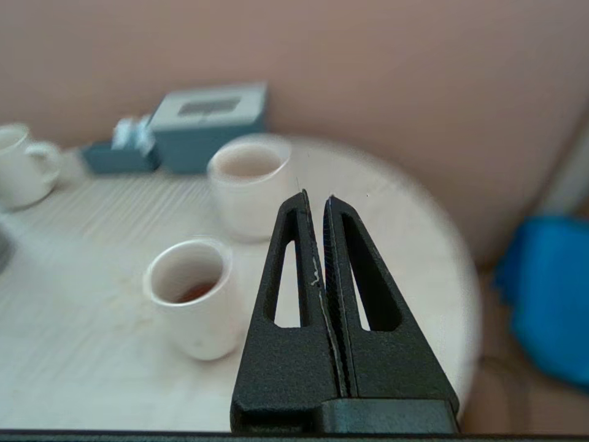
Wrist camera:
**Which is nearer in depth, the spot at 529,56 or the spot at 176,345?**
spot at 176,345

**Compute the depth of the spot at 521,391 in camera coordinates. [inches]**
25.0

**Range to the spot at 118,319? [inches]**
17.0

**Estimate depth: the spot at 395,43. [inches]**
22.8

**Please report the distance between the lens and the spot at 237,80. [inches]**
25.4

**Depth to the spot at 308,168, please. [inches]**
24.3

